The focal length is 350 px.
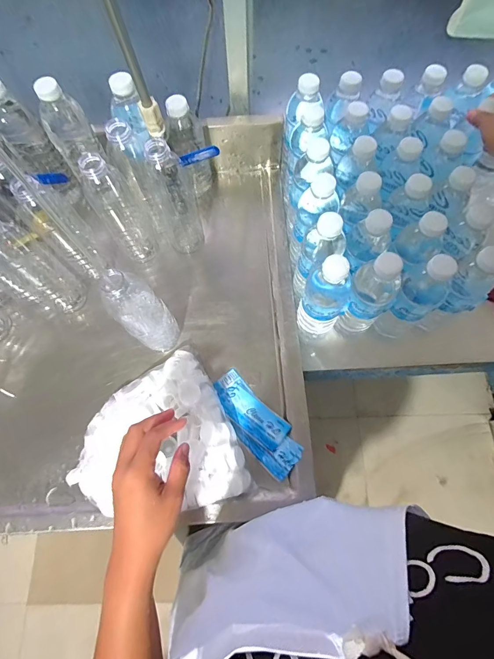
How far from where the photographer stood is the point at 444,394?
4.486 ft

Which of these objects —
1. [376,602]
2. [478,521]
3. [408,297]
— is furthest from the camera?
[478,521]

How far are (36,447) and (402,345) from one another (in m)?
0.628

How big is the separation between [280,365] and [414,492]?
3.458ft

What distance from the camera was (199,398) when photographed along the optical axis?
1.603ft

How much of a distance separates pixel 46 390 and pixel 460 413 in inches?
55.55

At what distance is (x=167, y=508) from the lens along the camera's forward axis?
1.063ft

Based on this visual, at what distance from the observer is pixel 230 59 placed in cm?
51.6

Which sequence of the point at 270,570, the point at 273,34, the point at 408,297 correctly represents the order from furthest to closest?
the point at 273,34 → the point at 408,297 → the point at 270,570

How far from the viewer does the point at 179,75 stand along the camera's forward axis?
58.1 cm

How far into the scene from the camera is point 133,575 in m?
0.307

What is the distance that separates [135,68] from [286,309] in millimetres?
375

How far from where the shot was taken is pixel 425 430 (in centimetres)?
133.7

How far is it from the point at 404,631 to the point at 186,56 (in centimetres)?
73.5

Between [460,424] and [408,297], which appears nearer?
[408,297]

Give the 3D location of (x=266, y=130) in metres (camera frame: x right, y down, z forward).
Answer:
(0.034, -0.340, 0.592)

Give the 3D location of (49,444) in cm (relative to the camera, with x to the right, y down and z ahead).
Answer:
(-32.1, 18.6, 56.1)

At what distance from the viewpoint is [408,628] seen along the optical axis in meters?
0.200

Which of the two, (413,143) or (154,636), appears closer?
(154,636)

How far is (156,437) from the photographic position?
0.347 meters

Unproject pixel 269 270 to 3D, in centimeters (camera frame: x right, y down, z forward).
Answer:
(3.8, -10.2, 59.7)

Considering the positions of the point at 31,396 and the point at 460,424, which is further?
the point at 460,424

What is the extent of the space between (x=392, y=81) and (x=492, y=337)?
439mm
